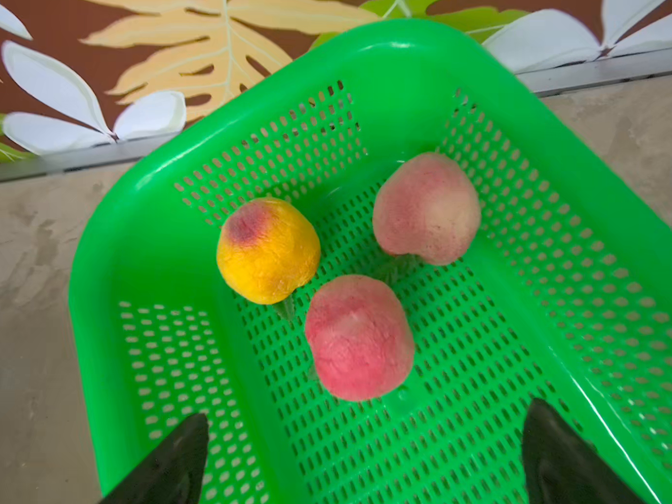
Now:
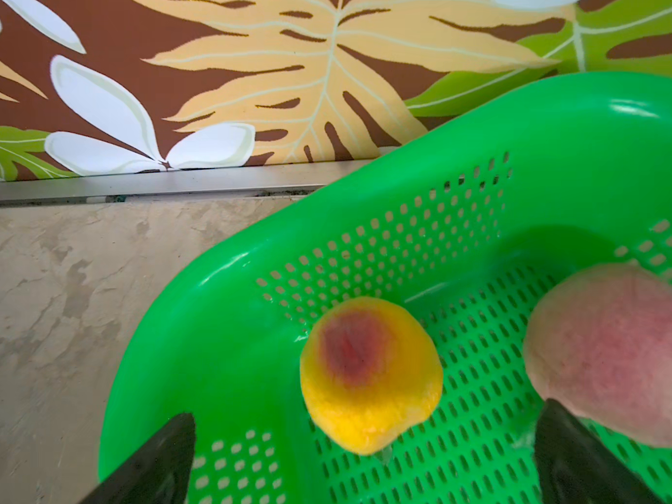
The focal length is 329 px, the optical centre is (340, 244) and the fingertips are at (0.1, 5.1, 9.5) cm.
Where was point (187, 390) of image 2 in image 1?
[132, 266]
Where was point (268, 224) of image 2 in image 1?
[178, 142]
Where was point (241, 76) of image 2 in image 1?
[162, 49]
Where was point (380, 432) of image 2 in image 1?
[267, 277]
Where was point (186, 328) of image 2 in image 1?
[126, 219]
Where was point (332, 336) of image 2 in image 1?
[233, 220]
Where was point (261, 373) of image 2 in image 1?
[192, 265]
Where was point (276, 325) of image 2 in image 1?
[202, 229]
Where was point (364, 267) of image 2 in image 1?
[261, 178]
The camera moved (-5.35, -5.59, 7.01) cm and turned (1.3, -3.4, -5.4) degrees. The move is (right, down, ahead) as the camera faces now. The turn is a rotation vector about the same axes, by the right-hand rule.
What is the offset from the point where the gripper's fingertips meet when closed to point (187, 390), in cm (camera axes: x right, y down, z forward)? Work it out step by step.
Match in image 1: (132, 266)
Lens distortion: small
Corrected for the turn = (132, 266) rotated by (-1.3, 3.4, 5.4) degrees = (157, 254)
Parallax in y = 254 - 390 = -136 px
Pixels from centre = 254 - 244 = 10 px
Depth = (focal length * move down - pixels from centre * move ahead) / parallax = (329 * (-5.59) - 10 * 7.01) / (-136) = (-1839.11 - 70.1) / (-136) = -1909.21 / (-136) = 14.0 cm
Right of the camera ≈ -6.5 cm
Down from the camera ≈ 5.8 cm
Offset = (right, down, depth) - fingertips = (-6.5, 5.8, 14.0) - (0.1, 5.1, 9.5) = (-6.6, 0.7, 4.5) cm
Between the fingers? no
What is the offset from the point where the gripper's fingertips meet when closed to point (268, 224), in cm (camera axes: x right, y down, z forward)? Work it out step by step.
Match in image 1: (178, 142)
Lens distortion: small, but non-square pixels can throw off triangulation
Depth by eye ≈ 14.2 cm
Right of the camera = (x - centre x) * depth / focal length = (268 - 340) * 14.2 / 329 = -3.1 cm
Down from the camera = (y - centre y) * depth / focal length = (224 - 244) * 14.2 / 329 = -0.9 cm
Offset = (right, down, depth) - fingertips = (-3.1, -0.9, 14.2) - (0.1, 5.1, 9.5) = (-3.2, -6.0, 4.7) cm
Between the fingers? no
